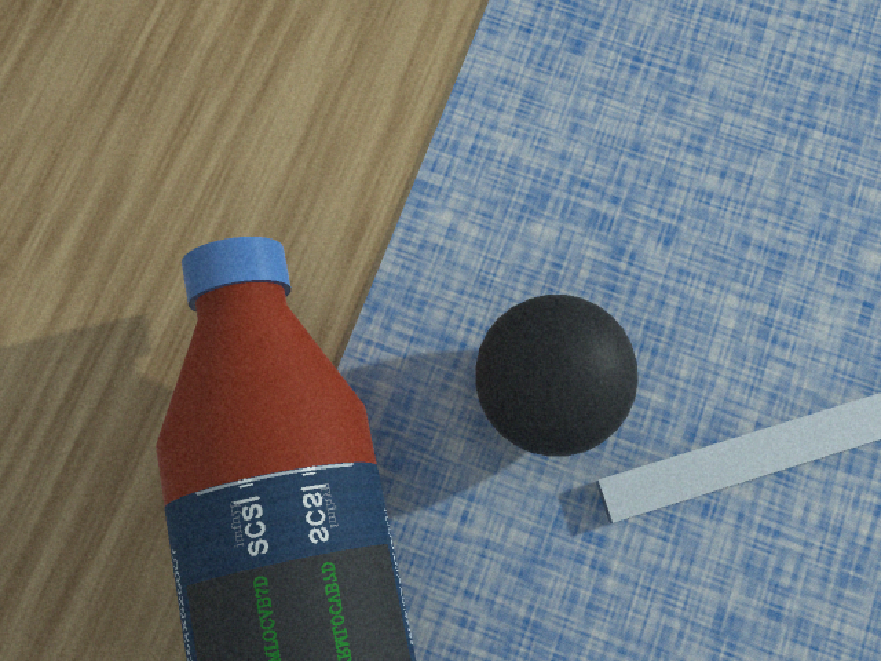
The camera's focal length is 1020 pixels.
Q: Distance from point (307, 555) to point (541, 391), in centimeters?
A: 7.6
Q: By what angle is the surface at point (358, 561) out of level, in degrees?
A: 45
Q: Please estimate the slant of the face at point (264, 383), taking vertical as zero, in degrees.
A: 61
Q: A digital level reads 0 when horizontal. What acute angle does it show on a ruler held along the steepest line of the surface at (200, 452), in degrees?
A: 27
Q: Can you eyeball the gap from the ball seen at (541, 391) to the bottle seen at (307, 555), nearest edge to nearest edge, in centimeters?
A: 3.3
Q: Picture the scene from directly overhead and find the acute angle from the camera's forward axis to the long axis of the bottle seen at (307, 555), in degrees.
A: 12
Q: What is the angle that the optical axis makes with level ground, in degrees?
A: 76
